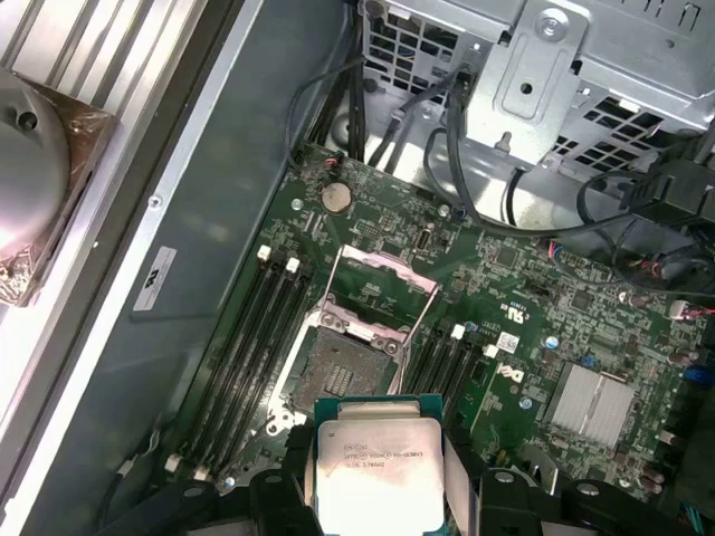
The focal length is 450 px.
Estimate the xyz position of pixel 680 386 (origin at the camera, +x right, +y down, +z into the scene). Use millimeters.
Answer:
(218, 76, 294)

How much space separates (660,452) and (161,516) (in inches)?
12.60

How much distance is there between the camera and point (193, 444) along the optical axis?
29.3 cm

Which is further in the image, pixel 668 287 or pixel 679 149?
pixel 668 287

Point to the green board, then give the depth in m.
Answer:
(526, 336), 0.298 m

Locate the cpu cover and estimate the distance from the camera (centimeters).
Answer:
(385,279), 30.2 centimeters

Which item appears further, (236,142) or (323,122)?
(323,122)

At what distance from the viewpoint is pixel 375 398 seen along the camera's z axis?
162 mm

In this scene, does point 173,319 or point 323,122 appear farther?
point 323,122

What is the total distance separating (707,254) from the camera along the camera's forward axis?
0.920ft

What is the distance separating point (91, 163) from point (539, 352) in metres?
0.349

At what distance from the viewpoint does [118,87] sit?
33.9cm

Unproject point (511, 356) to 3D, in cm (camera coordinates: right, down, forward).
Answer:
(10.5, 5.6, 29.7)

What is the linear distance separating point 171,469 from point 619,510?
0.861 feet

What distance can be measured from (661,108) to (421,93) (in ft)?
0.467

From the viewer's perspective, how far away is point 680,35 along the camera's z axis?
0.226 m

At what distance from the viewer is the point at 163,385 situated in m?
0.265

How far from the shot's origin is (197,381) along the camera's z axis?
299 millimetres

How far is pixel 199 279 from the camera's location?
0.244m
